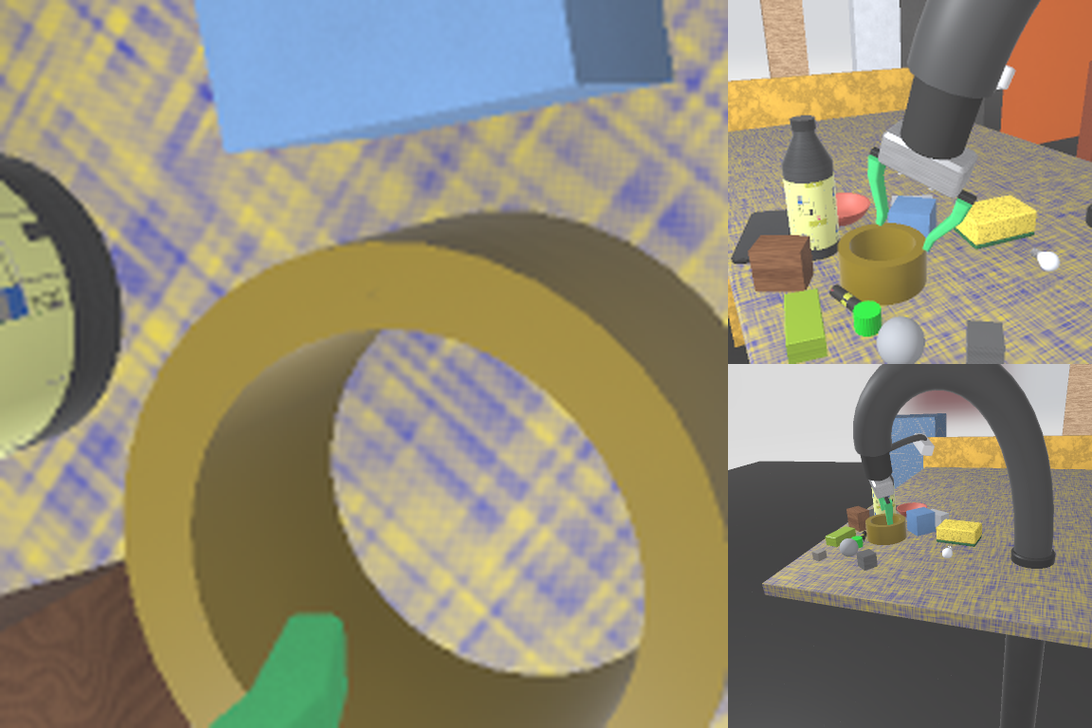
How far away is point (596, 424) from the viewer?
187mm

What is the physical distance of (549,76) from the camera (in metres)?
0.173

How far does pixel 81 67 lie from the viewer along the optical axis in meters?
0.272

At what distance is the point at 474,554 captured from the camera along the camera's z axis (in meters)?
0.255
